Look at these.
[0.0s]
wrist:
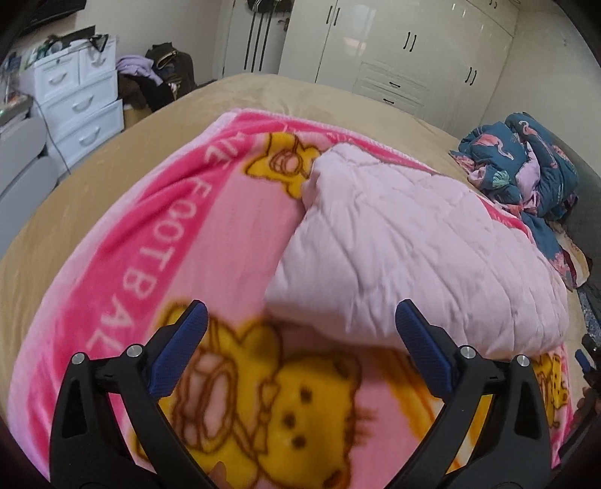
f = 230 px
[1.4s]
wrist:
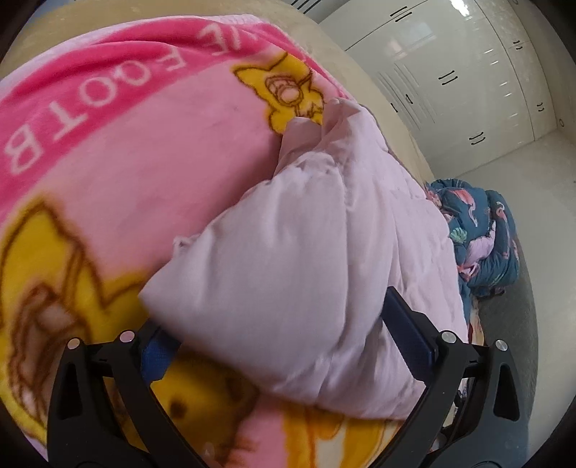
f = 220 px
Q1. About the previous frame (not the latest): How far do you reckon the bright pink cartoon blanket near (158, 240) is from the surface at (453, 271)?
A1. 12.5 inches.

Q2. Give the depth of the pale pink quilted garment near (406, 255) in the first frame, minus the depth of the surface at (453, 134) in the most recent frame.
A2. -64.8 inches.

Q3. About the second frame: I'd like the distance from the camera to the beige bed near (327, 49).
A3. 26.4 inches.

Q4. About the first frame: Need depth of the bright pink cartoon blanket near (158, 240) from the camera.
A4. 9.5 inches.

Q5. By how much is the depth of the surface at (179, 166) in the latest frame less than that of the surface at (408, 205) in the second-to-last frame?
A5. 3.3 inches.

